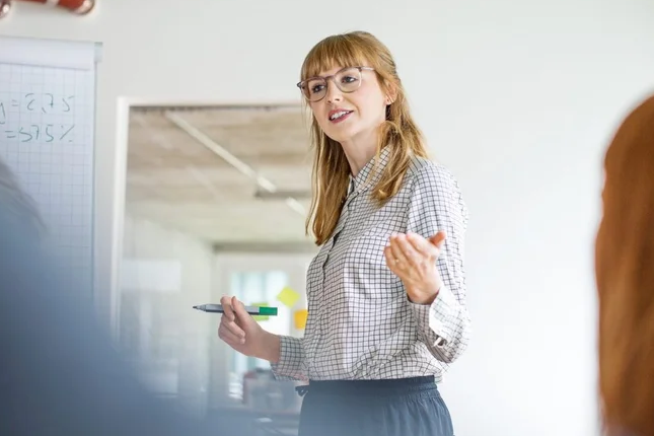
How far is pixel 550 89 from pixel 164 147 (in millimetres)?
1571

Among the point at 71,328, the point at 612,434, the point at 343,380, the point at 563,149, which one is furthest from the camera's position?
the point at 563,149

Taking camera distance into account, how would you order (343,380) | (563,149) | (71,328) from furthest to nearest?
(563,149), (343,380), (71,328)

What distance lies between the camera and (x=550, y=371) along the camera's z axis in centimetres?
341

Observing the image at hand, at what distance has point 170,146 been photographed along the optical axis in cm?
368

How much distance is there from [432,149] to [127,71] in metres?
1.28

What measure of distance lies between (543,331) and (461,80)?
1.03m

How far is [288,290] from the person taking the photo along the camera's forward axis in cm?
360

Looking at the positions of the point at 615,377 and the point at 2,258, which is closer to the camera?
the point at 2,258

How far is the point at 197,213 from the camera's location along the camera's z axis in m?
3.67

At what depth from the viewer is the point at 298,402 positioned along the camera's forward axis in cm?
356

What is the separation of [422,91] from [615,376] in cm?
301

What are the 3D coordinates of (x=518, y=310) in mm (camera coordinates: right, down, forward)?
(734, 355, 3420)

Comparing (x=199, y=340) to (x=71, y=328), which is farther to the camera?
(x=199, y=340)

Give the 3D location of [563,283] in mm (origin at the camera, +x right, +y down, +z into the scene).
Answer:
(910, 252, 3437)

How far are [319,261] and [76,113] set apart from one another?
2.26 m

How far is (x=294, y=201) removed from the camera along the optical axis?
3.65m

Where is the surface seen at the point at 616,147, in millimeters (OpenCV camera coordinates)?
(203, -49, 624)

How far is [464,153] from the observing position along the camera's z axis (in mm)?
3501

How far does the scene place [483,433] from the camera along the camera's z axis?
133 inches

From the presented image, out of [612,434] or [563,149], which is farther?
[563,149]

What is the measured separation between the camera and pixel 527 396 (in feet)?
11.1

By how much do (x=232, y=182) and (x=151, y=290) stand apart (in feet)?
1.80
